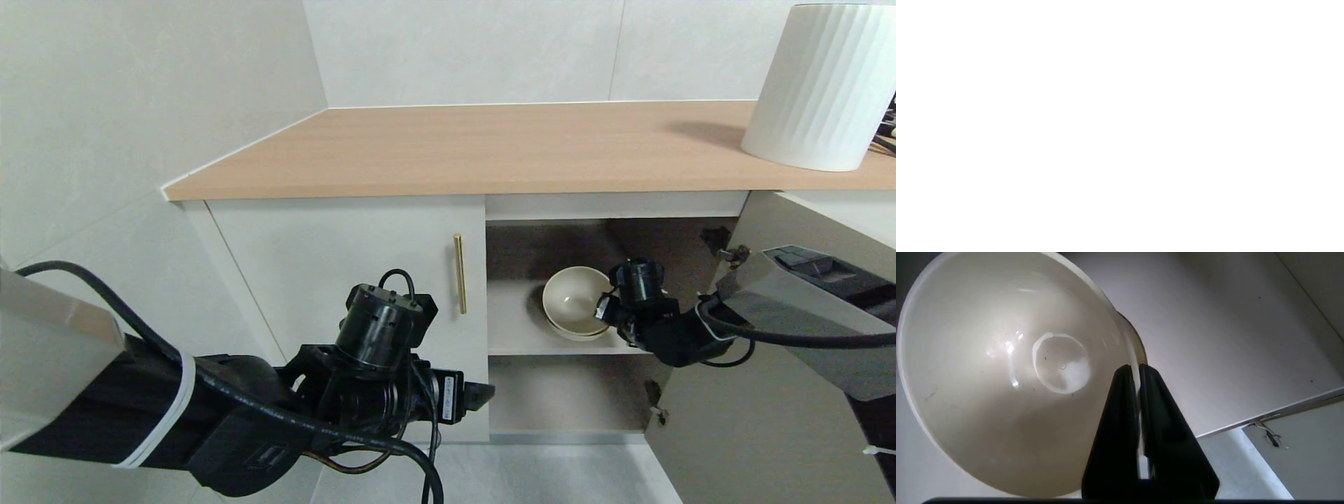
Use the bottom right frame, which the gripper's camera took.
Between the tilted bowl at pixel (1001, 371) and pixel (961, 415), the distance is 0.039 metres.
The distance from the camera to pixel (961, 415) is 0.153 metres.
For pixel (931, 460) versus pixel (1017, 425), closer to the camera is pixel (1017, 425).
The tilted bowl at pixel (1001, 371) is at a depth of 0.171 metres.
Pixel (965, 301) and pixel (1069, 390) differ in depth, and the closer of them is pixel (965, 301).
